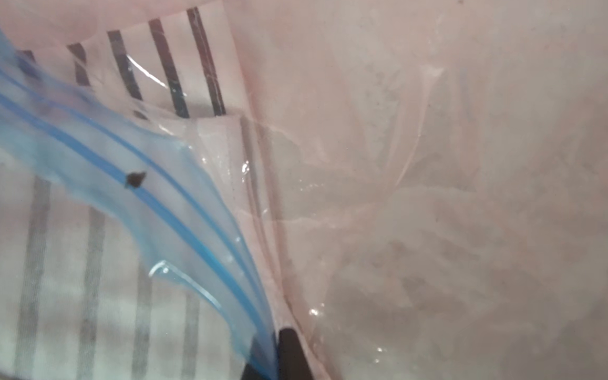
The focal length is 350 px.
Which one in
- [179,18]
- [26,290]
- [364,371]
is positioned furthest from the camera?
[179,18]

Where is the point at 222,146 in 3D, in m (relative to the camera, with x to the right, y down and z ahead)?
(-0.040, -0.020, 0.167)

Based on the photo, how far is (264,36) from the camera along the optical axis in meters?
0.17

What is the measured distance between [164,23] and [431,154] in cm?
15.5

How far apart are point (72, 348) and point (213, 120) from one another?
0.329ft

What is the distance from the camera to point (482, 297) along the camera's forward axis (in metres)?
0.13

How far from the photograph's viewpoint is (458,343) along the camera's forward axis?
0.440 feet

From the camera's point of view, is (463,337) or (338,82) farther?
(338,82)

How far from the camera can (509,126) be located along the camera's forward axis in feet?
0.45

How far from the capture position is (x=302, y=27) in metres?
0.16

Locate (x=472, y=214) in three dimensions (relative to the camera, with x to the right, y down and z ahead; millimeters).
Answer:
(61, 7, 137)

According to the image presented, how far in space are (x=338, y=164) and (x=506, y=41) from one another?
0.260ft

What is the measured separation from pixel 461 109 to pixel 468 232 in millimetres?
44

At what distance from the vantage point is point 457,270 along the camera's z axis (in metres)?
0.14

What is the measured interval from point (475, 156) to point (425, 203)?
2.5 cm

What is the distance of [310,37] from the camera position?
16.1cm

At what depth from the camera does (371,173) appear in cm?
14.8

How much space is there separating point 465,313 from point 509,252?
25mm

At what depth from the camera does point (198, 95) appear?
173 millimetres

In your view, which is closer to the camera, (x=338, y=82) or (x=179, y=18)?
(x=338, y=82)

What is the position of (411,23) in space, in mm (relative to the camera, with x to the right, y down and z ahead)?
(46, -68, 150)

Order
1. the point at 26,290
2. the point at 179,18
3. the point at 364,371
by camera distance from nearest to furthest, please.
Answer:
the point at 26,290 < the point at 364,371 < the point at 179,18
